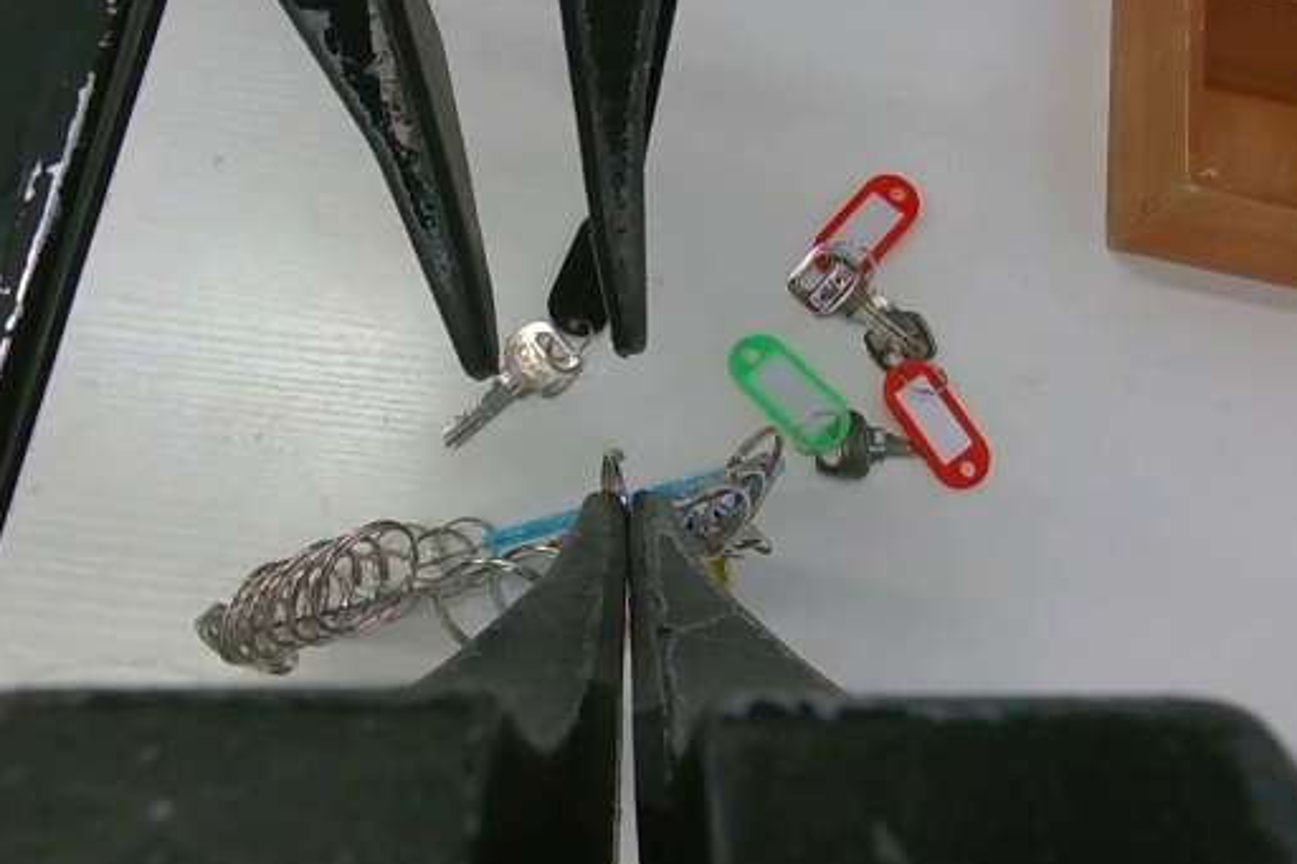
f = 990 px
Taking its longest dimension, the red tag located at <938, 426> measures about 4.7 centimeters.
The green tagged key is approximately 2.2 centimeters in width.
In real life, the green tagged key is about 4.8 centimeters long.
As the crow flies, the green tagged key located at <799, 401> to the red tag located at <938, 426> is 4.9 centimeters.
